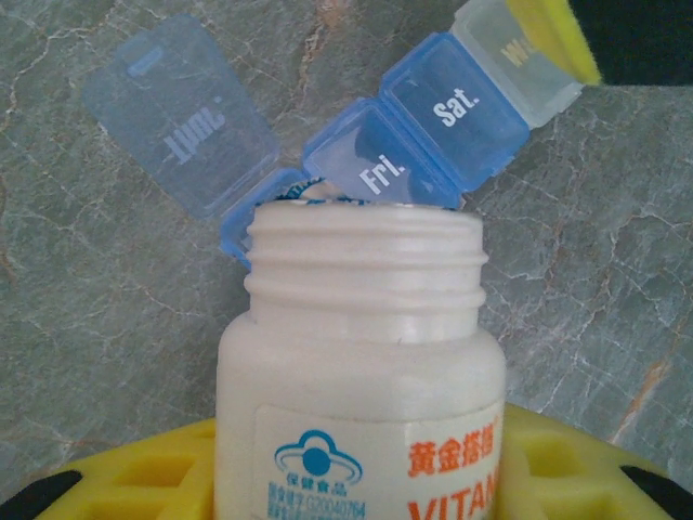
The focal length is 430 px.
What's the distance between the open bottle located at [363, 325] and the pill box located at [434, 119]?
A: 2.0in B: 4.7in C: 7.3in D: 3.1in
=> D
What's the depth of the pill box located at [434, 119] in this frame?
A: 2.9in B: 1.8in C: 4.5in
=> C
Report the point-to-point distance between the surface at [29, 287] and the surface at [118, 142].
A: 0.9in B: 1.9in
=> B
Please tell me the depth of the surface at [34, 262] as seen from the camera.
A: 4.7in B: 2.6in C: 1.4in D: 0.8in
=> A
